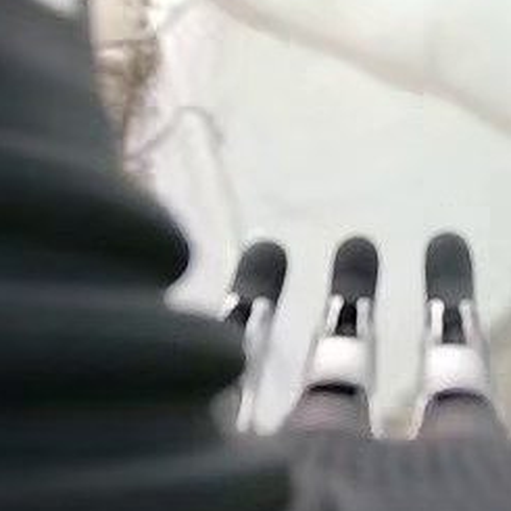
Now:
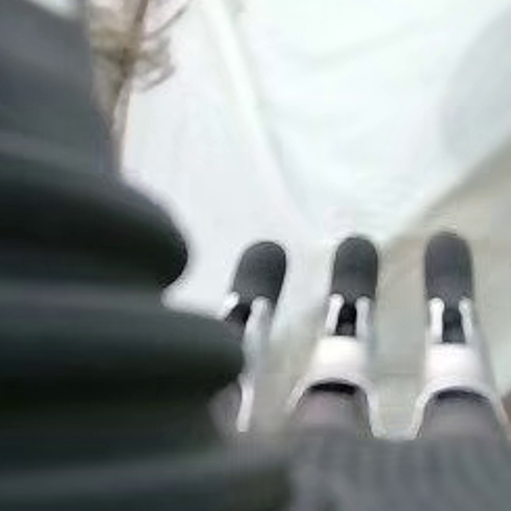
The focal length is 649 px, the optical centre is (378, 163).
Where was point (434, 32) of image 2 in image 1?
[417, 191]
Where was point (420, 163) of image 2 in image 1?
[409, 340]
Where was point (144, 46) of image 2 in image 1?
[129, 169]
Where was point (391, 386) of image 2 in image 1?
out of view
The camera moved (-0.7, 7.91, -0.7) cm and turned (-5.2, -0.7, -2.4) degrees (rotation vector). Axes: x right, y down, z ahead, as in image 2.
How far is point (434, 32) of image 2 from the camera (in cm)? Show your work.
Same point in image 1: (417, 191)
Lens distortion: small
Without the rotation = (417, 191) rotated by (5.2, 0.7, 2.4) degrees = (425, 134)
Shift in y = 134 - 32 = 102 px
Pixels from centre = 134 - 163 = -29 px
Depth = (focal length * move down - pixels from centre * move ahead) / shift = (649 * 7.91 - (-29) * (-0.7)) / 102 = (5133.59 - 20.3) / 102 = 5113.29 / 102 = 50.1 cm
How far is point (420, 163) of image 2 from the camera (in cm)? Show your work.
Same point in image 1: (409, 340)
Lens distortion: small
Without the rotation = (409, 340) rotated by (5.2, 0.7, 2.4) degrees = (410, 279)
Shift in y = 279 - 163 = 116 px
Pixels from centre = 279 - 163 = 116 px
Depth = (focal length * move down - pixels from centre * move ahead) / shift = (649 * 7.91 - 116 * (-0.7)) / 116 = (5133.59 - (-81.2)) / 116 = 5214.79 / 116 = 45.0 cm
